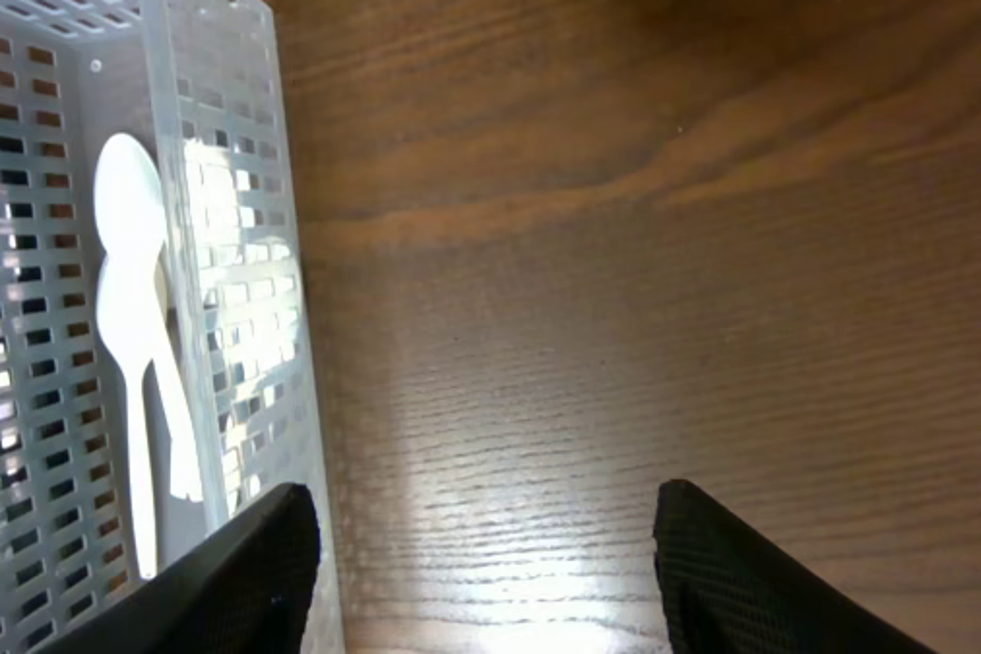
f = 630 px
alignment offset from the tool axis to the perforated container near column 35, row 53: left by 202 millimeters, then up by 56 millimeters
